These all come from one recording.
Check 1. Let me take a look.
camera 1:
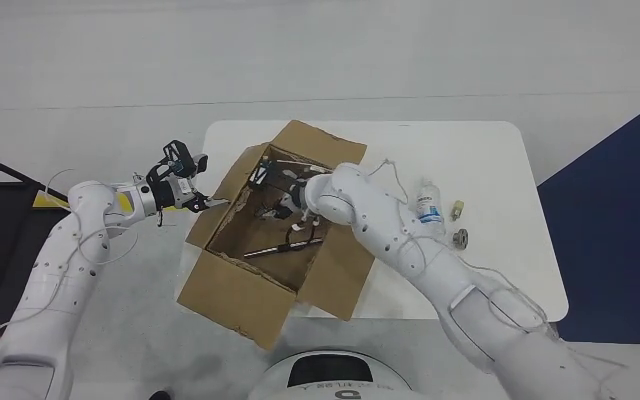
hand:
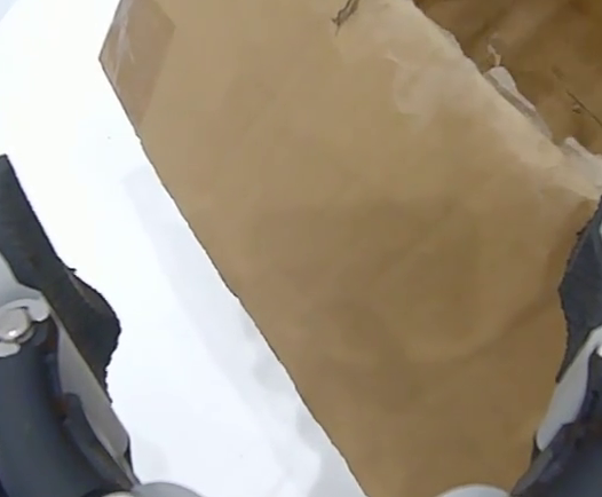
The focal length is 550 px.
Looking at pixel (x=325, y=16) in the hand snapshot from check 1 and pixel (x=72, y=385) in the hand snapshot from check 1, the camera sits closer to pixel (x=72, y=385) in the hand snapshot from check 1.
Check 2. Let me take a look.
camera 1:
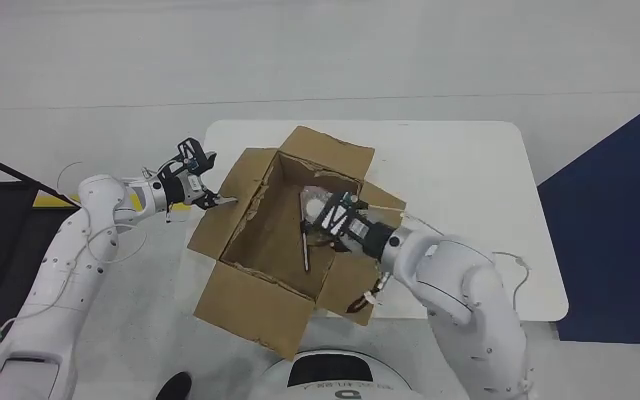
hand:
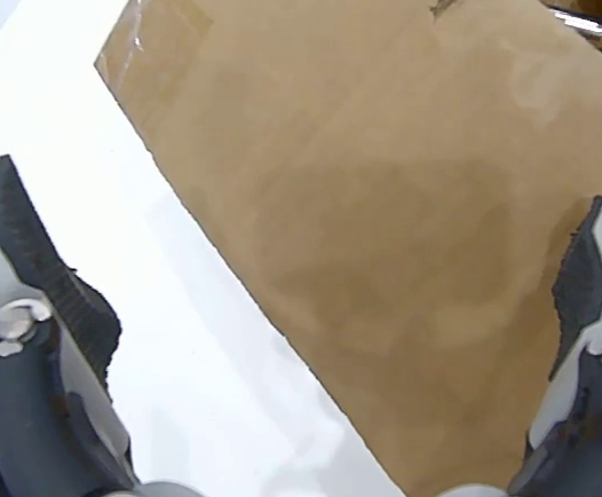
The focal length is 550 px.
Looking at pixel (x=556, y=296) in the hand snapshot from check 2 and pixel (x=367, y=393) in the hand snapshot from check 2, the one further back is pixel (x=367, y=393) in the hand snapshot from check 2.
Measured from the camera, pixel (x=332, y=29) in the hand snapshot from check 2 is 12.8 cm away.
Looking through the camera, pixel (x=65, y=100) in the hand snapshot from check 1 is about 33.3 cm away.
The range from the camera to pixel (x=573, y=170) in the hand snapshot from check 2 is 10.8 cm.
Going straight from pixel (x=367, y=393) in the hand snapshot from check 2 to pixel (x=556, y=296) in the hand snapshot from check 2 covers 5.3 cm.
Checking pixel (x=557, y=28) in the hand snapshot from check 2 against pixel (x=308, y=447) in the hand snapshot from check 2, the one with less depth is pixel (x=557, y=28) in the hand snapshot from check 2.
